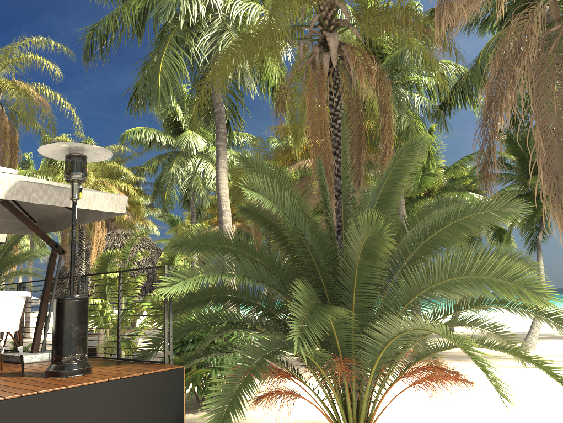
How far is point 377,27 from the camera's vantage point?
9.30 meters

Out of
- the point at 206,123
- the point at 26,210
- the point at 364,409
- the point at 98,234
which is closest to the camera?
the point at 364,409

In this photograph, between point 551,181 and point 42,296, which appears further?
point 42,296

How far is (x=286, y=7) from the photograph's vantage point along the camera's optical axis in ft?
24.1

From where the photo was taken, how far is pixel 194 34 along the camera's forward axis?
13400mm

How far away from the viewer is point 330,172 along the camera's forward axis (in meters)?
8.29

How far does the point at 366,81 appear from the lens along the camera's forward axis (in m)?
10.7

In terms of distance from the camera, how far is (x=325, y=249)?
651cm

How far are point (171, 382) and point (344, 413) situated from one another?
269 cm

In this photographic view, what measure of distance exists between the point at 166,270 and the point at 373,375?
291cm

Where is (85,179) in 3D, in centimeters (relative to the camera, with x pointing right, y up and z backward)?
(-196, 32, -487)

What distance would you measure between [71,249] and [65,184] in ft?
4.27

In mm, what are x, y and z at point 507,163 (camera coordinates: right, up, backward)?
(13629, 2878, -29432)

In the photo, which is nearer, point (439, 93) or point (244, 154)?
point (244, 154)

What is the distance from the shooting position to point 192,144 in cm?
2701

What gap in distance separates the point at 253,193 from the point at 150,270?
19155 mm

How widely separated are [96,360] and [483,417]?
807cm

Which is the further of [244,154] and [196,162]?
[196,162]

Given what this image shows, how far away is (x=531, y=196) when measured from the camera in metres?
26.9

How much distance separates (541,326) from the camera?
115ft

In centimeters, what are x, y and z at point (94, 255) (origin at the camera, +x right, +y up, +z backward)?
(-797, -187, -2088)

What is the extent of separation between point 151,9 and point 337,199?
32.7 feet

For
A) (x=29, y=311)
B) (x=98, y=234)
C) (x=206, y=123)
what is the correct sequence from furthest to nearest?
(x=29, y=311) > (x=98, y=234) > (x=206, y=123)
